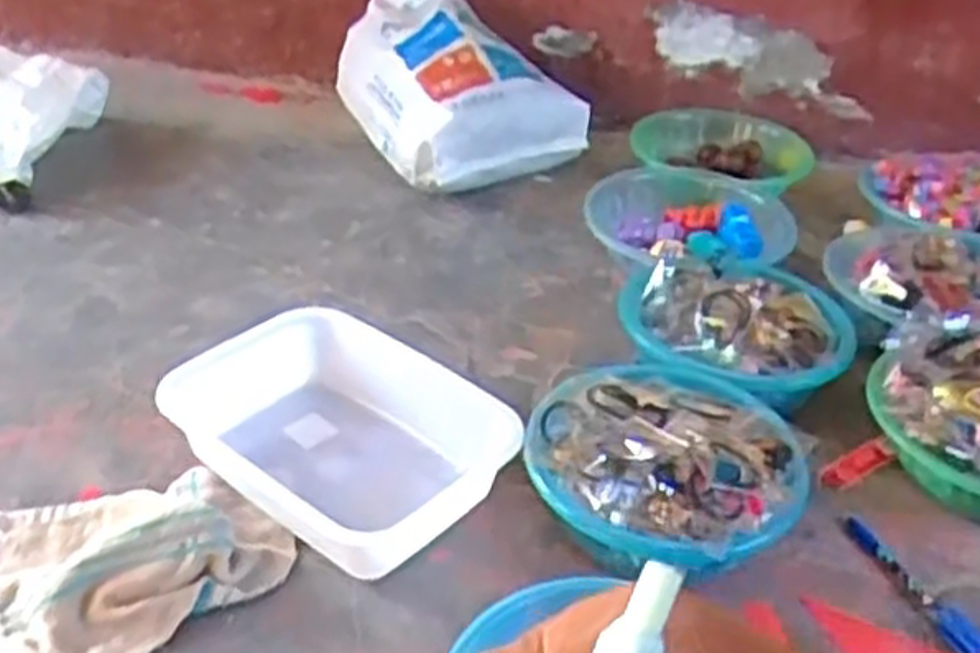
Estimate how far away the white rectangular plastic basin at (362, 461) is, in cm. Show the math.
Opposite edges: (220, 342), (459, 519)
True span ~ 26.5 cm
Apparent span = sqrt((459 - 220)**2 + (519 - 342)**2) = 297 px
Focal length ~ 1050 px
Distance from the camera = focal length * true span / apparent span = 1050 * 26.5 / 297 = 93.7 cm
